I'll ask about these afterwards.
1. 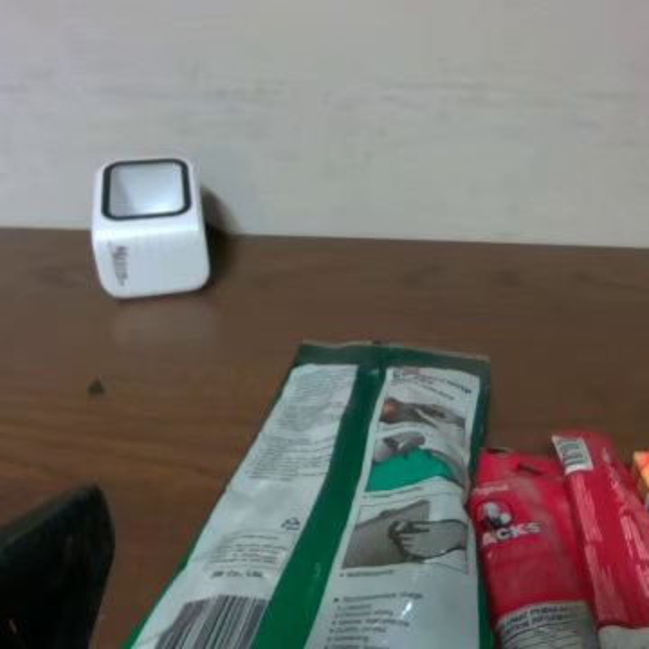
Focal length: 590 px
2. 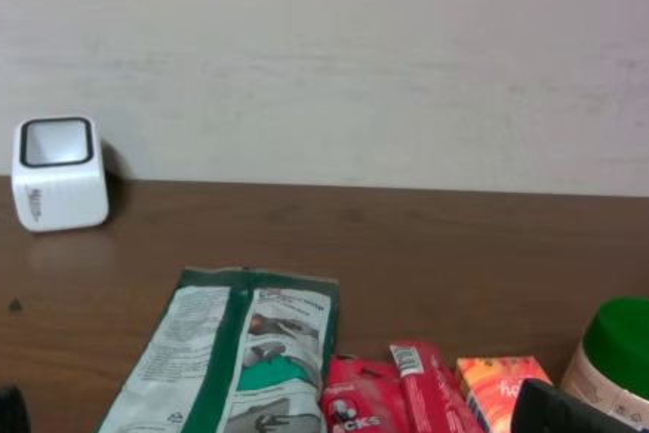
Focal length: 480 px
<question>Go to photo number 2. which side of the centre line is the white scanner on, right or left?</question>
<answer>Left</answer>
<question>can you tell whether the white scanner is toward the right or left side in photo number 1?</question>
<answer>Left</answer>
